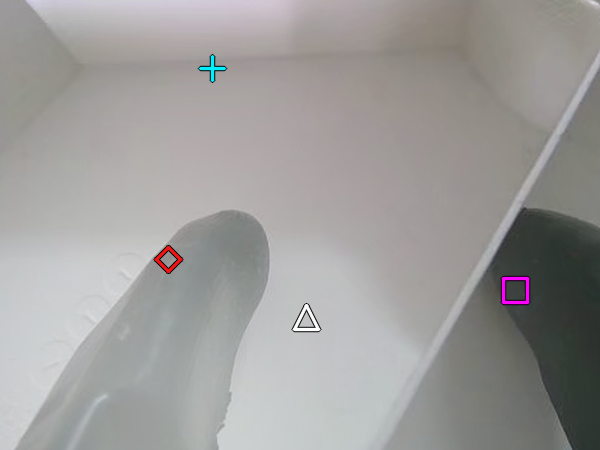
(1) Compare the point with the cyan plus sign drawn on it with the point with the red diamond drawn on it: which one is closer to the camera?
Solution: The point with the red diamond drawn on it is nearer.
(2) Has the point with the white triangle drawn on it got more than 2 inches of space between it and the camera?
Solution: Yes.
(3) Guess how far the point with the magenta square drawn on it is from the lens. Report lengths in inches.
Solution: Close to 3.4 inches.
